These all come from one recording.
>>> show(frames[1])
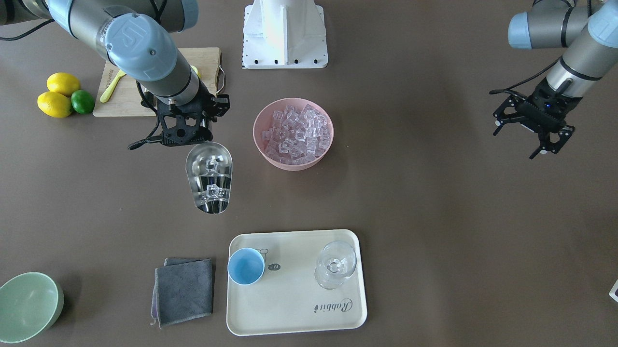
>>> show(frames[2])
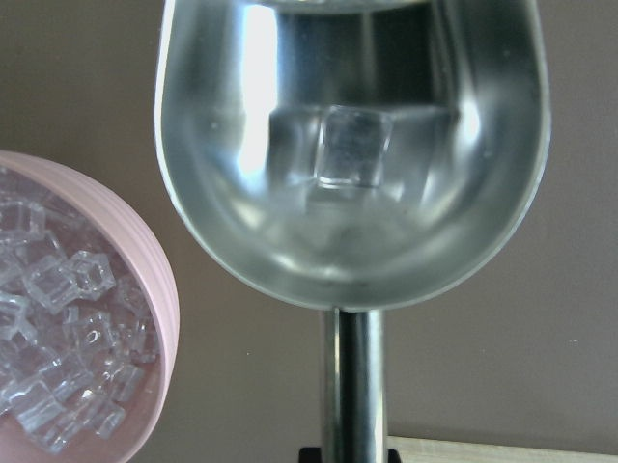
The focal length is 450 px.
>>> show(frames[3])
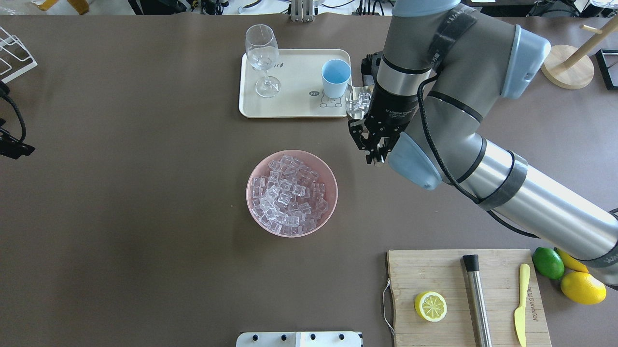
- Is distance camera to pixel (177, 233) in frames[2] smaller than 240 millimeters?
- No
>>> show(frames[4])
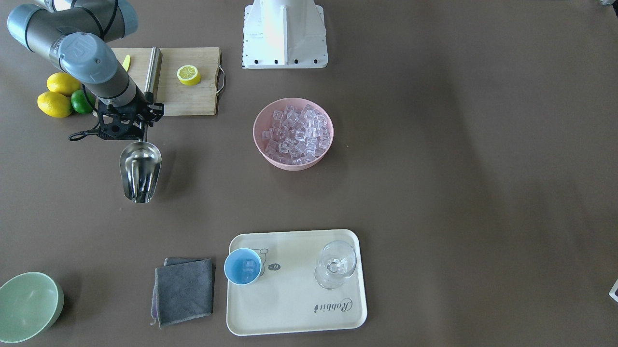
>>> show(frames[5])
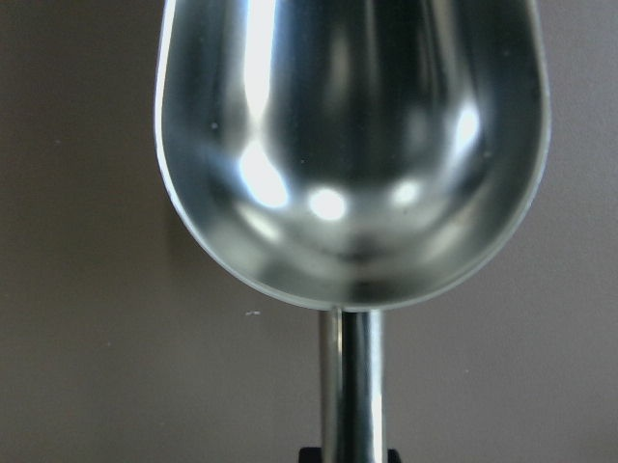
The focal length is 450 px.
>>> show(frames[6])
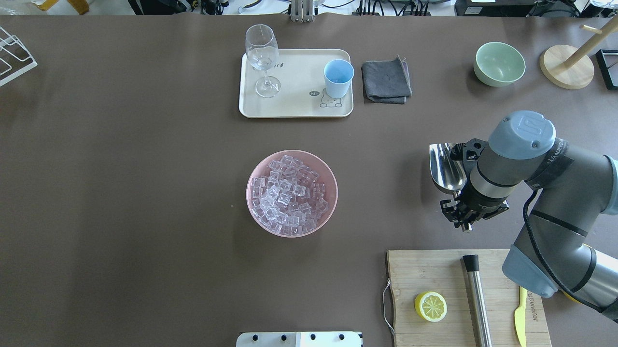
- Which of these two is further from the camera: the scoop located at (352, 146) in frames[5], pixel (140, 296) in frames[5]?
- Pixel (140, 296) in frames[5]
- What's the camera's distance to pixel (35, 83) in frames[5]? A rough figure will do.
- 158 millimeters
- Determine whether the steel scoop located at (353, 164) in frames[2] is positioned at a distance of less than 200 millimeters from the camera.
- Yes
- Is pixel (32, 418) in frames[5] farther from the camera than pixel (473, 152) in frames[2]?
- Yes
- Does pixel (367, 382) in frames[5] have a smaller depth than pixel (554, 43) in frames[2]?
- Yes
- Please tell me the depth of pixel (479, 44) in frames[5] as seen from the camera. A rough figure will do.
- 131 millimeters
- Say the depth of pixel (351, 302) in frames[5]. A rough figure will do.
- 111 millimeters
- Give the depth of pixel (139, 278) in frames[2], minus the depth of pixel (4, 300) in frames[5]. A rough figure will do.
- 34 millimeters
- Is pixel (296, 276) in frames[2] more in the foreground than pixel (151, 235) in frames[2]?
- Yes
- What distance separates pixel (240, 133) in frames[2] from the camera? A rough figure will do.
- 112 millimeters
